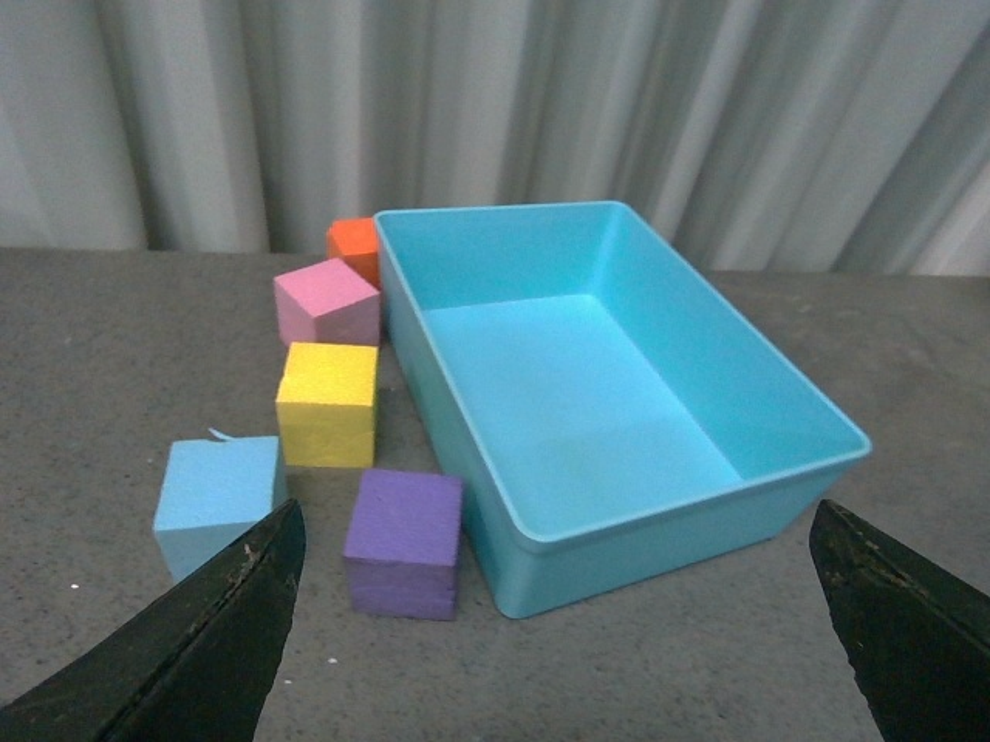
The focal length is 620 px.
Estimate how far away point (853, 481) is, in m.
0.478
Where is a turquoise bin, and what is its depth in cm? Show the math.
Position in the image: (630, 436)
Opposite edges: (427, 432), (737, 312)
Apparent size = sqrt((737 - 427)^2 + (432 - 312)^2) = 332 px
True size: about 24.0 cm
Distance = focal length * true size / apparent size = 620 * 24.0 / 332 = 44.8 cm
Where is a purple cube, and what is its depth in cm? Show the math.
Position in the image: (404, 534)
Opposite edges: (396, 614), (408, 472)
Apparent size = sqrt((408 - 396)^2 + (614 - 472)^2) = 143 px
True size: about 7.7 cm
Distance = focal length * true size / apparent size = 620 * 7.7 / 143 = 33.4 cm
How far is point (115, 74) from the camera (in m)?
0.496
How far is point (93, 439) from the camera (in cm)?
40.3
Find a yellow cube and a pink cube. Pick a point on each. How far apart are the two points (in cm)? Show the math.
Yellow cube: at (325, 402), depth: about 37.1 cm
Pink cube: at (325, 302), depth: about 44.8 cm
Difference across the image: about 7.3 cm
Depth difference = 44.8 - 37.1 = 7.7 cm
Distance = sqrt(difference across the image^2 + depth difference^2) = sqrt(7.3^2 + 7.7^2) = 10.6 cm
